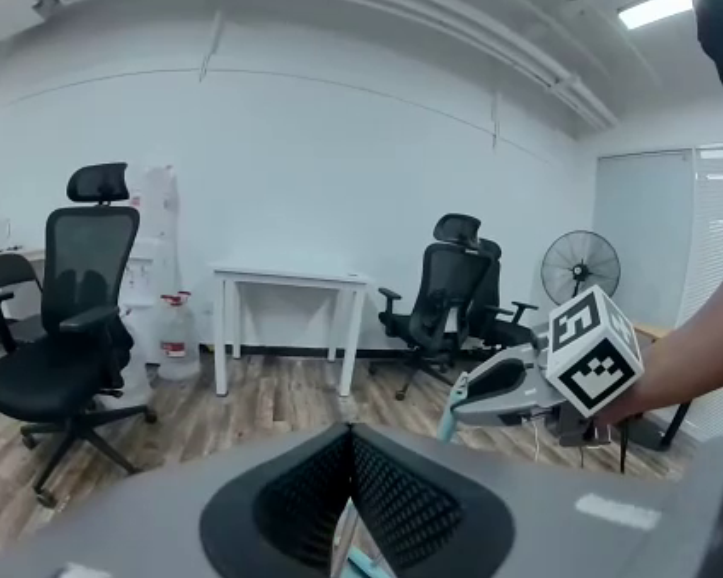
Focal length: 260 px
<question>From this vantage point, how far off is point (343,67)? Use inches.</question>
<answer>Point (343,67) sits about 61.8 in away.</answer>
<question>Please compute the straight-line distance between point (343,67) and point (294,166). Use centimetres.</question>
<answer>About 85.9 cm, straight-line.</answer>
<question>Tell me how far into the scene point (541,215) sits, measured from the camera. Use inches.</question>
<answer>Close to 90.0 in.</answer>
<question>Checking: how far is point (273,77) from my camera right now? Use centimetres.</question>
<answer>The camera is 145.9 cm from point (273,77).</answer>
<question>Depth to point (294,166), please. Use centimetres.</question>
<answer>162.7 cm, roughly.</answer>
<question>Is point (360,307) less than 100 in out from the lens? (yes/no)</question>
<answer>yes</answer>
